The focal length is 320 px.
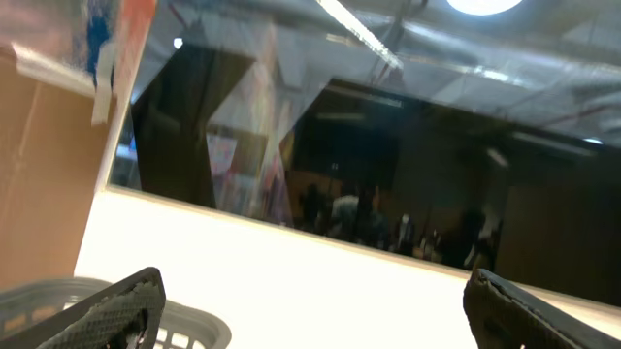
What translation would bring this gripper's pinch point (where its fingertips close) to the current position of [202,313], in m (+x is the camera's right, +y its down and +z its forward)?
(-0.171, 0.180, 0.391)

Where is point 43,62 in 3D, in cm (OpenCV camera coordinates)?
(-49.4, -20.8, 57.0)

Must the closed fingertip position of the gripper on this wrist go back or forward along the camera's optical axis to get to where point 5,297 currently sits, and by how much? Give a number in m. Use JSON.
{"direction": "forward", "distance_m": 0.305}

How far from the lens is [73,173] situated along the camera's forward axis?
701 mm

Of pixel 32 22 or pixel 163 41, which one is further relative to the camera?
pixel 163 41

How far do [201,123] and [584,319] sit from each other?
1111 millimetres

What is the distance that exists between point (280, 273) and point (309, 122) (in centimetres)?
39.6

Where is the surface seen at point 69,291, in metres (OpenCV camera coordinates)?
(-0.371, 0.176, 0.474)

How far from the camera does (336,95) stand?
2.769 feet

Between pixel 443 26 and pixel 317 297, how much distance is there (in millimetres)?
786

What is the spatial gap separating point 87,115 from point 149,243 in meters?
0.332

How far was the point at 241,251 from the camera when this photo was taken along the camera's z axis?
2.578ft

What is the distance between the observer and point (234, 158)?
0.837m

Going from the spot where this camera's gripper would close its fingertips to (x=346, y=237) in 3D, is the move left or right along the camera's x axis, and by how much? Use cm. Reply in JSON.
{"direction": "right", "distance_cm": 9.1}

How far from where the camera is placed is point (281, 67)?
84.2 cm

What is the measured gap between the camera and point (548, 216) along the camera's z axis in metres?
0.844

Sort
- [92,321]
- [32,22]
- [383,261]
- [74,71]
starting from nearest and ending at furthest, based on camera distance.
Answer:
[92,321]
[32,22]
[74,71]
[383,261]

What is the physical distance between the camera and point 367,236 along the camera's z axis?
0.839 m

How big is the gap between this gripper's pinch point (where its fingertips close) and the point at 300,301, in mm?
739

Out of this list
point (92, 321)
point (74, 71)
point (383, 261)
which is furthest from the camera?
point (383, 261)

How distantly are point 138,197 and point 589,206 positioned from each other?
1.201 metres

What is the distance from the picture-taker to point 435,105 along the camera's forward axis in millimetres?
848

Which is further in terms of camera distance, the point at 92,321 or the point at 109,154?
the point at 109,154

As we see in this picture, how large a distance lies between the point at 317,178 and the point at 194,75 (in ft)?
1.416

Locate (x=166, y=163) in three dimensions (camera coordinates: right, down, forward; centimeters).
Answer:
(-39.1, -3.3, 83.7)

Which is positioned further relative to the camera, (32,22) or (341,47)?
(341,47)

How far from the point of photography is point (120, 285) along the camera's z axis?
78 millimetres
